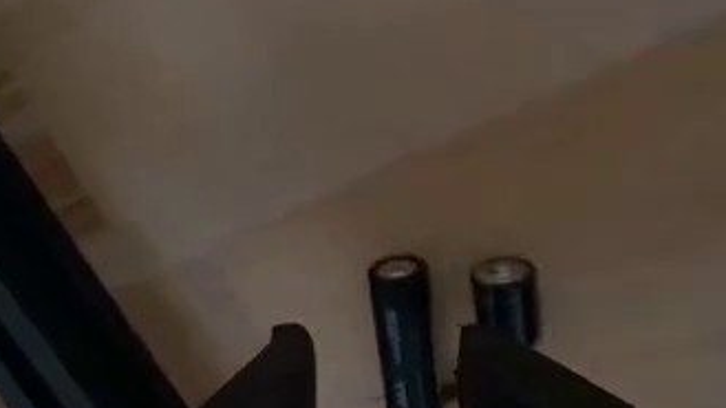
At what distance from the camera does point (25, 82) appear?
[1] 6.1 cm
[2] 23.8 cm
[3] 12.0 cm
-> 3
depth from camera for point (325, 173)
[1] 11.9 cm
[2] 6.2 cm
[3] 22.9 cm
-> 1
From the camera, how far is point (171, 20)?
[1] 11.3 cm
[2] 20.3 cm
-> 1
How much larger is the depth of point (226, 316) than that of point (471, 342)?
[1] 7.3 cm
[2] 15.3 cm
[3] 1.7 cm
[4] 3.5 cm
-> 4
At what distance from the camera does point (468, 204) appear?
[1] 11.7 cm
[2] 6.7 cm
-> 1
How far does point (678, 331) lie from the point of view of this shot?
[1] 5.8 cm
[2] 2.7 cm
[3] 1.3 cm
[4] 12.1 cm
-> 4
